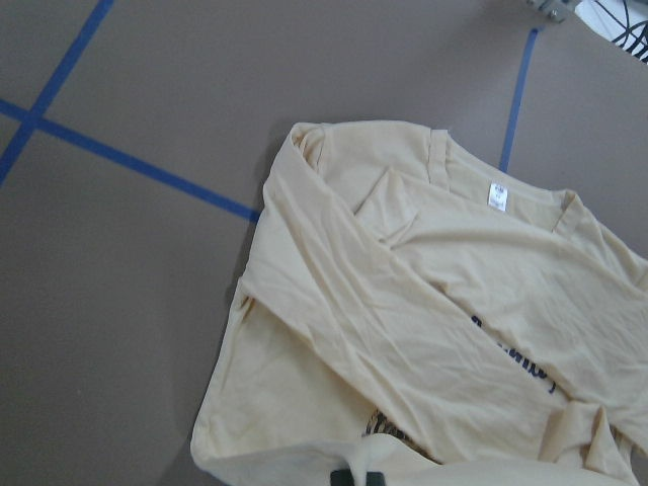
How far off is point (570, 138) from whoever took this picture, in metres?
0.533 metres or so.
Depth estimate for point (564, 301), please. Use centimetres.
It's roughly 46.7 centimetres from the lens.
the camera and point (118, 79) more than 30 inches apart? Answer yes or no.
No.
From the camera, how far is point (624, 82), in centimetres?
That's 58.7 centimetres.
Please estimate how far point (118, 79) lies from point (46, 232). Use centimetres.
It comes to 13.8 centimetres.
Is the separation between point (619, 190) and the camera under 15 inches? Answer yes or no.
No.
